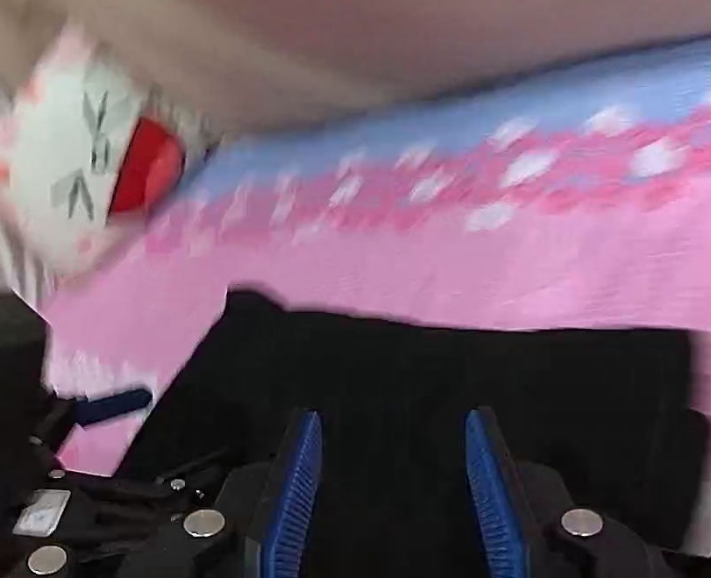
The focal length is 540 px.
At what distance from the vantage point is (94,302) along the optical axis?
30.99 inches

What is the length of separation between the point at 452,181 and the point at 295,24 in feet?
0.781

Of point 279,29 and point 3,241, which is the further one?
point 3,241

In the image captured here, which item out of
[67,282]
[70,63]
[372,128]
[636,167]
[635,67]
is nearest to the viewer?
[636,167]

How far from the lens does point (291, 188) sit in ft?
2.185

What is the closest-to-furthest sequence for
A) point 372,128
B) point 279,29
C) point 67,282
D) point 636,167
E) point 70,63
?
point 636,167, point 279,29, point 372,128, point 70,63, point 67,282

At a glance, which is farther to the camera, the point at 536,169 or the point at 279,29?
the point at 279,29

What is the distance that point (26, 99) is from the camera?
77.7 cm

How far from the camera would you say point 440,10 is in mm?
414

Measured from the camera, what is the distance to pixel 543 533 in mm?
76

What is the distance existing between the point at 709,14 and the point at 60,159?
88.6cm

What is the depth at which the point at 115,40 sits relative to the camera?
707 millimetres

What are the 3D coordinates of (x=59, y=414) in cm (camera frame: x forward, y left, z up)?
(20.9, 13.2, -5.5)

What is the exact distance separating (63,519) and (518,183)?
39.0 cm

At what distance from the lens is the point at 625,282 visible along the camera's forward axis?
283 millimetres

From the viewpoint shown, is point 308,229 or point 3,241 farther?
point 3,241

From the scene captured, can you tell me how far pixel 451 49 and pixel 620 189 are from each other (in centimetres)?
22.0

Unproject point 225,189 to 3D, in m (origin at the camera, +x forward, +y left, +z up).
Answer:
(0.771, 0.192, 0.145)

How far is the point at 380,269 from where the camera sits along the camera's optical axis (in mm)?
448

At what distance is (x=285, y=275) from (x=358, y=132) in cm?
23.1

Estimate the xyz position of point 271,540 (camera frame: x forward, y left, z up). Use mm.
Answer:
(79, 14, -40)

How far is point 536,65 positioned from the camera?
44.6 centimetres

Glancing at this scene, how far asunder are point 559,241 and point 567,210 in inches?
1.26
